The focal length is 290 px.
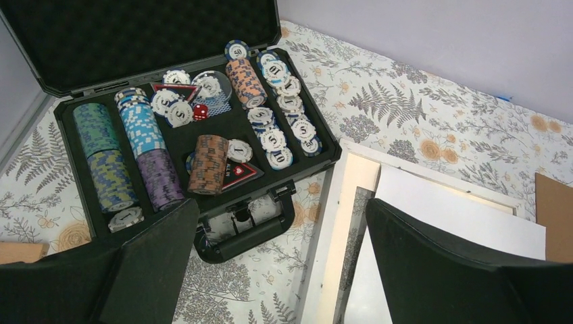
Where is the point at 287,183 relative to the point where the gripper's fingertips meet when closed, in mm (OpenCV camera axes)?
(2, 6, 243)

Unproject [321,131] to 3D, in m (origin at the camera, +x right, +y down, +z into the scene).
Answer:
(0.051, -0.050, 0.434)

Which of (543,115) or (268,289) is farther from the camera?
(543,115)

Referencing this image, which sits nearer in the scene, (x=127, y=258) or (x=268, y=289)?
(x=127, y=258)

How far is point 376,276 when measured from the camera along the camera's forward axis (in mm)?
421

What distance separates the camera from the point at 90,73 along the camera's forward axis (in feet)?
1.24

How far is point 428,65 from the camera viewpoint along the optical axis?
23.10 inches

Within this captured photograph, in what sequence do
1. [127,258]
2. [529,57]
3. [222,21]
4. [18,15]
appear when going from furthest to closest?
[529,57], [222,21], [18,15], [127,258]

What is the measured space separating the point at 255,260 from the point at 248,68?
0.893 feet

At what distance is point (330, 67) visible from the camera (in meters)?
0.55

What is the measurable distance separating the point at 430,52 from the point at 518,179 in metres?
0.29

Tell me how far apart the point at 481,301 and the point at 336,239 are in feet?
1.17

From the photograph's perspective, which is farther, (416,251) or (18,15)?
(18,15)

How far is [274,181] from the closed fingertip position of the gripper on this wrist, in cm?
23.5

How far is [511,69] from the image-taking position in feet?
1.81

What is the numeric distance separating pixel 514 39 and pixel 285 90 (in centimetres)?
41.2

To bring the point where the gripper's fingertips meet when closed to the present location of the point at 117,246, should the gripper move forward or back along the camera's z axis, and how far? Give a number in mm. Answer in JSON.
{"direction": "back", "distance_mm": 66}

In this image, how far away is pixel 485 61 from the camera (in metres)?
0.55

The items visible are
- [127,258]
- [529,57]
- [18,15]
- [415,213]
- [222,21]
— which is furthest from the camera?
[529,57]

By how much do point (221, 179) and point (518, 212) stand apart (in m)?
0.49

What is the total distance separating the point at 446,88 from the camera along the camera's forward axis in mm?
589

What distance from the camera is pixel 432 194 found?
18.95 inches

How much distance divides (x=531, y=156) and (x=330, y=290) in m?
0.50

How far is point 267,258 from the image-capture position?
400 millimetres

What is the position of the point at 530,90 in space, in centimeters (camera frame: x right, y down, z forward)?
(49.3, -15.3, 58.3)

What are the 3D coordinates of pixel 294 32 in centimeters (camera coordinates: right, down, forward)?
(1.4, -25.5, 55.8)

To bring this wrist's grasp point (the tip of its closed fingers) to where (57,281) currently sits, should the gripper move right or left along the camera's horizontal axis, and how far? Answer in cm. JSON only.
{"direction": "left", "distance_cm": 4.4}
